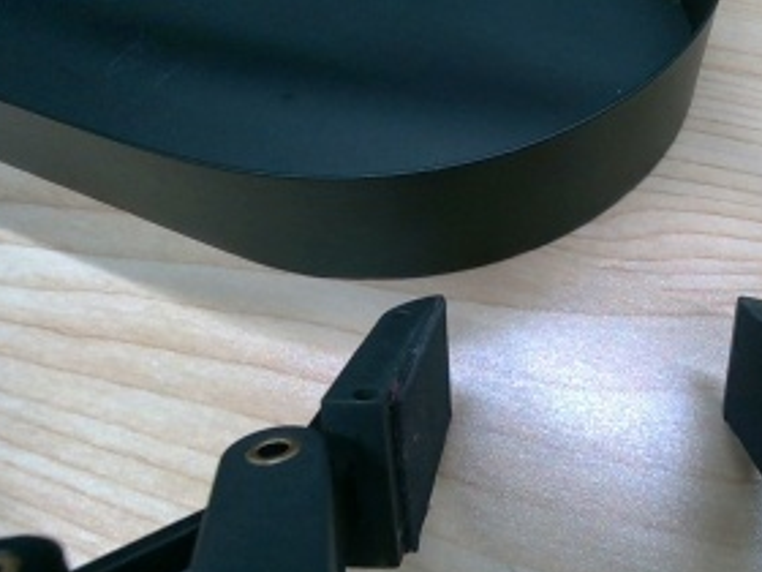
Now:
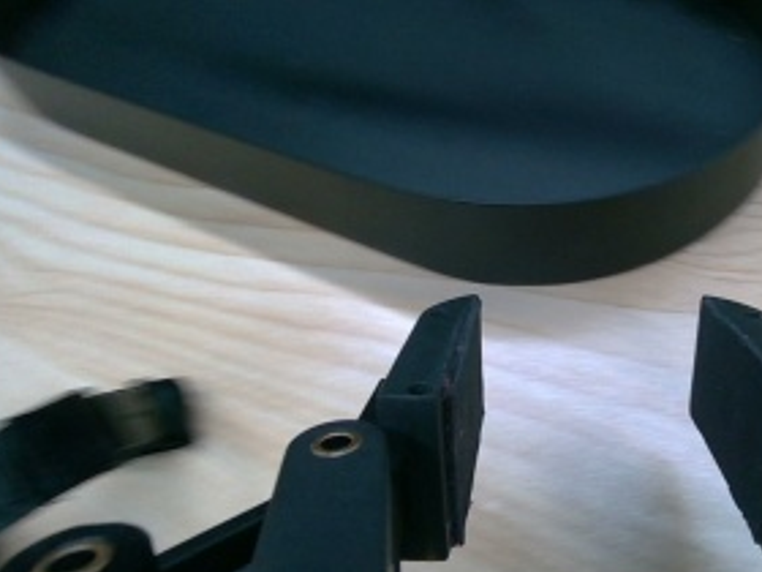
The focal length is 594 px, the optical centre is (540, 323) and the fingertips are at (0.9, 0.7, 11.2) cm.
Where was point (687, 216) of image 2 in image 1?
[585, 186]
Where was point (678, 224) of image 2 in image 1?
[574, 196]
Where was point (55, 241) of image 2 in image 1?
out of view
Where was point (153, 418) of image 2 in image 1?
out of view
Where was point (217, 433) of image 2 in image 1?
out of view
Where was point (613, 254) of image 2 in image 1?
[491, 237]
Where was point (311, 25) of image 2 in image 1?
out of view
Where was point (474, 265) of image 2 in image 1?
[317, 255]
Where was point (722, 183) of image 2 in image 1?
[631, 143]
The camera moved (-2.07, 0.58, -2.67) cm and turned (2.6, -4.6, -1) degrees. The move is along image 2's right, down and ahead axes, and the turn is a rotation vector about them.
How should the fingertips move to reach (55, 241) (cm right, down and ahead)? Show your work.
In image 1: out of view, so can't triangulate
Depth ≈ 17.3 cm
Right of the camera ≈ -14.3 cm
Down from the camera ≈ -2.4 cm
From the fingertips = (right, down, depth) - fingertips = (-14.3, -2.4, 17.3) - (0.9, 0.7, 11.2) = (-15.2, -3.1, 6.1) cm
Would closing now pinch that exact spot? no
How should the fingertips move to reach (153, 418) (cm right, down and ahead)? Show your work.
In image 1: out of view, so can't triangulate
Depth ≈ 12.7 cm
Right of the camera = (x - centre x) * depth / focal length = (153 - 540) * 12.7 / 594 = -8.3 cm
Down from the camera = (y - centre y) * depth / focal length = (418 - 323) * 12.7 / 594 = 2.0 cm
From the fingertips = (right, down, depth) - fingertips = (-8.3, 2.0, 12.7) - (0.9, 0.7, 11.2) = (-9.2, 1.3, 1.5) cm
Would closing now pinch that exact spot? no
